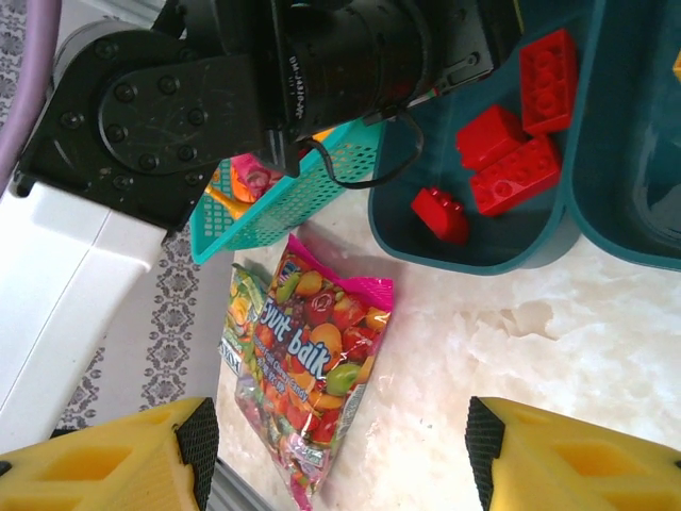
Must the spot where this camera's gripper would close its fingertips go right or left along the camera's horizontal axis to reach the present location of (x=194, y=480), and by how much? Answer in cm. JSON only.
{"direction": "left", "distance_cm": 2.9}

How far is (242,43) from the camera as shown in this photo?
0.498 feet

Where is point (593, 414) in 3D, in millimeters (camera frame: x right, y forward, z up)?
(161, 264, -98)

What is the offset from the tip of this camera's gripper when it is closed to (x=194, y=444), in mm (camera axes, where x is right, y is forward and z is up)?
(-29, -13, 0)

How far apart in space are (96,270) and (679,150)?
0.312 meters

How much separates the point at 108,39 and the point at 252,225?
0.359m

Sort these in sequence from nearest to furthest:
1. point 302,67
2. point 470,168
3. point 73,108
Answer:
point 73,108
point 302,67
point 470,168

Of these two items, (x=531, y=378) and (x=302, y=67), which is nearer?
(x=302, y=67)

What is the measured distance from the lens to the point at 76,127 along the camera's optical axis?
13.3 centimetres

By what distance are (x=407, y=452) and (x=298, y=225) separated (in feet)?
0.994

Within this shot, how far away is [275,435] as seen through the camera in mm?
456

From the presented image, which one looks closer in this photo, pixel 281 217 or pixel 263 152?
pixel 263 152

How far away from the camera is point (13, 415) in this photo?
17.3 centimetres

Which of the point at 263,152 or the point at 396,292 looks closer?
the point at 263,152

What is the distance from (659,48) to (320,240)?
0.360 metres

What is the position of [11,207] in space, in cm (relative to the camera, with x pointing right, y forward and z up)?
(-11.1, 13.9, 1.8)

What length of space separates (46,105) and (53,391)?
0.386 feet

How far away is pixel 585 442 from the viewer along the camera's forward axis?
0.069 metres

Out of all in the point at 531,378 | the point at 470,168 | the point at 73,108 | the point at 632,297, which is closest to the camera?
the point at 73,108

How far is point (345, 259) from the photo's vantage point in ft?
1.566

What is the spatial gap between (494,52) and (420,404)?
11.05 inches

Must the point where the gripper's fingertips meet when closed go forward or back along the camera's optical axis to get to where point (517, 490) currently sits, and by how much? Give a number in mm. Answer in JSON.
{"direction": "back", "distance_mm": 24}

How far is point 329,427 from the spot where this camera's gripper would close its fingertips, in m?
0.345

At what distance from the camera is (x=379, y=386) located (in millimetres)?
411

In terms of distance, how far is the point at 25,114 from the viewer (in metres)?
0.138

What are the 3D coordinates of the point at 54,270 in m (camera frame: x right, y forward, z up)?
(-0.105, 0.153, -0.004)

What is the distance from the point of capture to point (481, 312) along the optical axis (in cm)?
33.5
